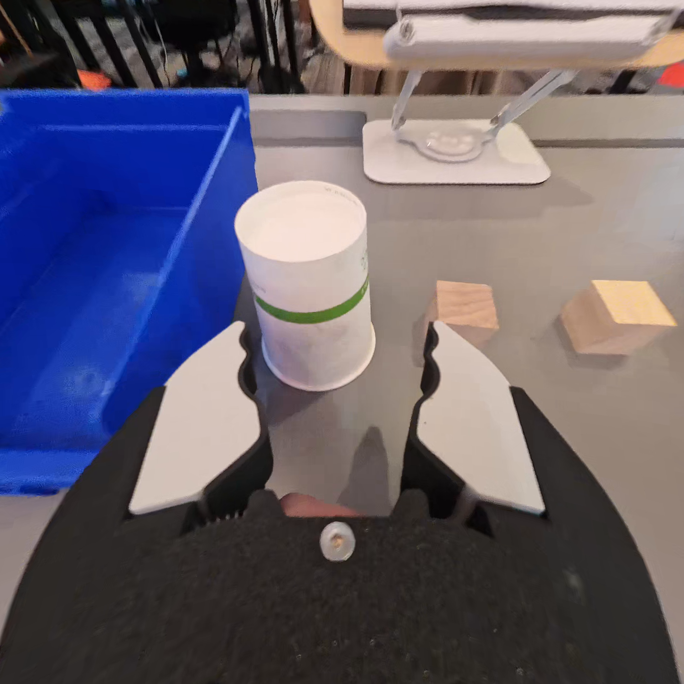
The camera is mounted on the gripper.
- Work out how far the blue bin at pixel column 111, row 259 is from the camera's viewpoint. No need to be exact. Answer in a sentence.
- Looking through the camera, the blue bin at pixel column 111, row 259 is about 11 inches away.
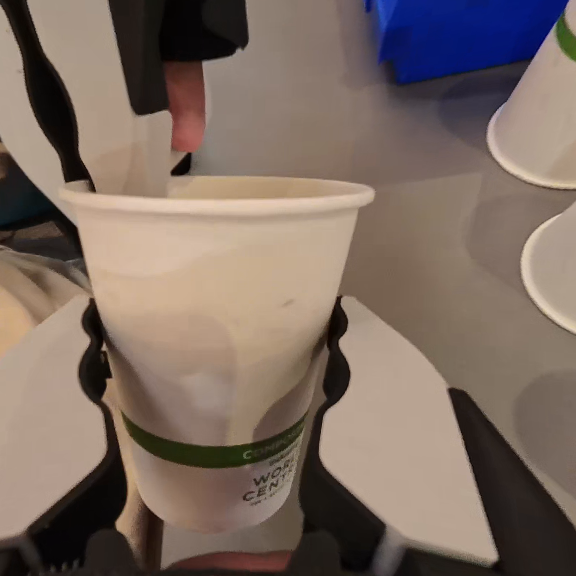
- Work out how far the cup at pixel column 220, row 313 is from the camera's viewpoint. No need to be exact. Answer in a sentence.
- Looking through the camera, the cup at pixel column 220, row 313 is about 4 inches away.
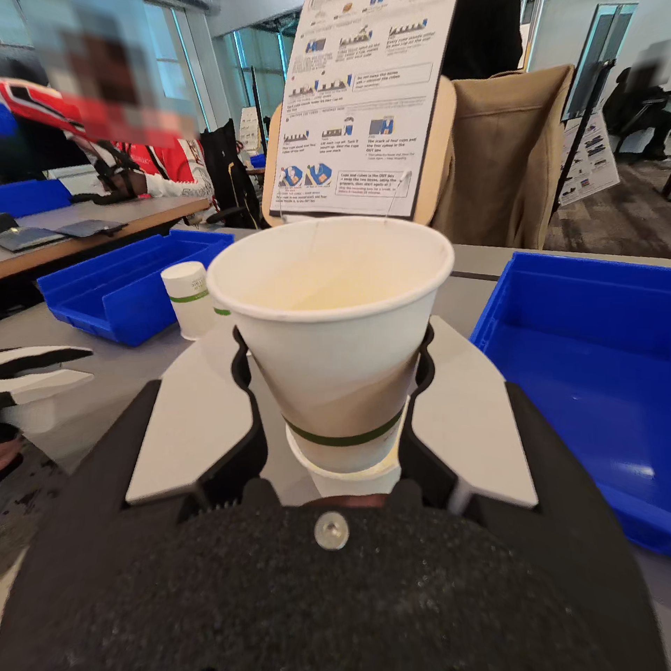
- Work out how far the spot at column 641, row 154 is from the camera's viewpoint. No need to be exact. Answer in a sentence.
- Looking through the camera, the spot at column 641, row 154 is about 170 inches away.
